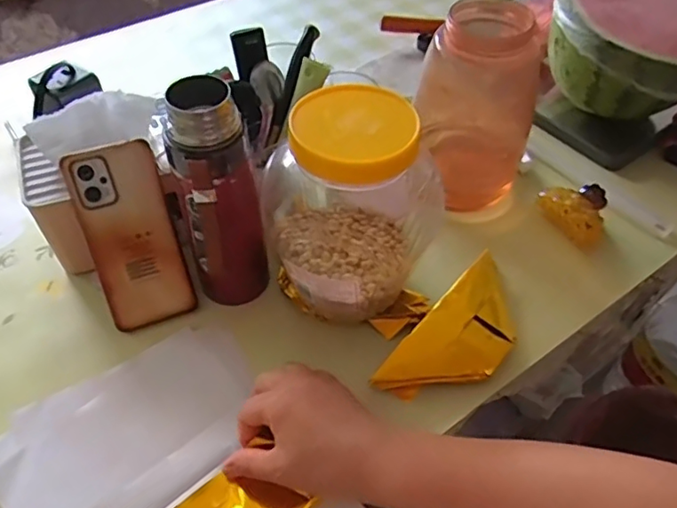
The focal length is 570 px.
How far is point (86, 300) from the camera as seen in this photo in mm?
553

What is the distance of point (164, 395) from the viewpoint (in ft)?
1.592

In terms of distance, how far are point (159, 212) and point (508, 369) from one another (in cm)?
34.2

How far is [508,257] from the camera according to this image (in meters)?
0.576

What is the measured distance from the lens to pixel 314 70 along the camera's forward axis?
0.548 metres

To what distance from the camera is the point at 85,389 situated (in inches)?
19.16

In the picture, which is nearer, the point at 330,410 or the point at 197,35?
the point at 330,410

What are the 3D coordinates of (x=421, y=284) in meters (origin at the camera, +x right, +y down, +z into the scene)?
(0.086, 0.032, 0.590)

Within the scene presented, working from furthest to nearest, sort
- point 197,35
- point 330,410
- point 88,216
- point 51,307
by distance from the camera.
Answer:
point 197,35 > point 51,307 > point 88,216 > point 330,410

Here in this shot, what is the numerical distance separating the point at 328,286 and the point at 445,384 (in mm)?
135

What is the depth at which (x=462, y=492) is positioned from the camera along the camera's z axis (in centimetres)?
36.0

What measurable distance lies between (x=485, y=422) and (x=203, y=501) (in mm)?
561

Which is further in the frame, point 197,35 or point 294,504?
point 197,35

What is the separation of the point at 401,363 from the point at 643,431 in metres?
0.434

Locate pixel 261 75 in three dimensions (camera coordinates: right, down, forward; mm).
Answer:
(-78, -182, 582)

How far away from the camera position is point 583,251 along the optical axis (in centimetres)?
58.5

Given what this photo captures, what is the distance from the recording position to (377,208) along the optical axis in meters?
0.571

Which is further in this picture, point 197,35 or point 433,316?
point 197,35

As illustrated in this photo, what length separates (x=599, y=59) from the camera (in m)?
0.607

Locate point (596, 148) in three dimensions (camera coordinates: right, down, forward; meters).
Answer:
(0.306, -0.125, 0.677)

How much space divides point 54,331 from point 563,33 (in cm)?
61.3

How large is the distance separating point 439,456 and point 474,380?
0.433 ft

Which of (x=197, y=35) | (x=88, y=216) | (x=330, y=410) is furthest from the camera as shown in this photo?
(x=197, y=35)
